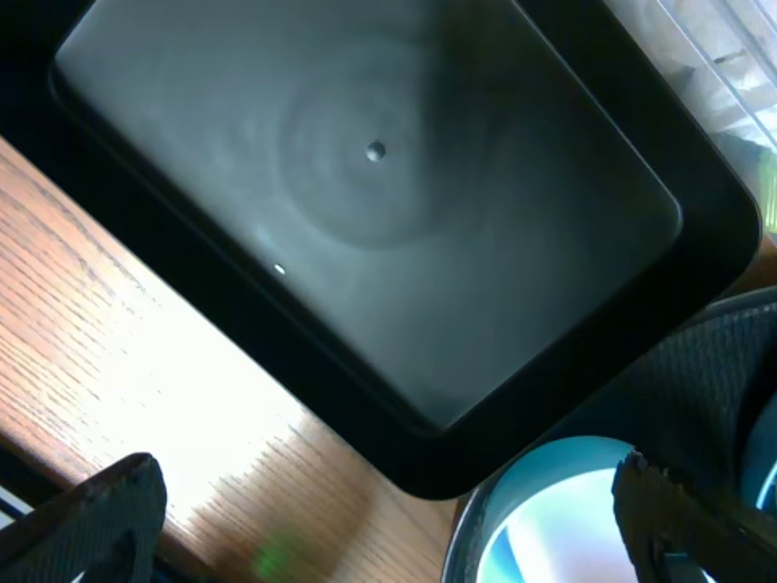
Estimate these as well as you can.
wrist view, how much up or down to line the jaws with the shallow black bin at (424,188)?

Up 1.0 cm.

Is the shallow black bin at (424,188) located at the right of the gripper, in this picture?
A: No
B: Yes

B

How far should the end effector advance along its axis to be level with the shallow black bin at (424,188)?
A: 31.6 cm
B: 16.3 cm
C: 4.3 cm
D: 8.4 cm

B

